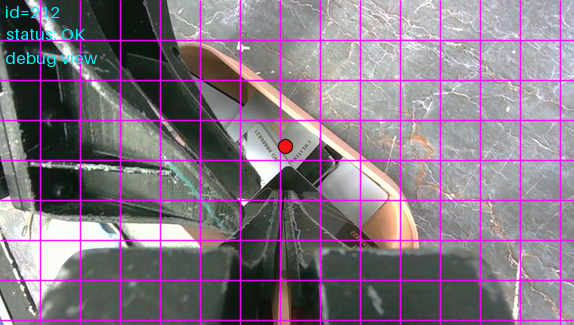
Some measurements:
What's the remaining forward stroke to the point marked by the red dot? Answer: ~4.2 centimetres
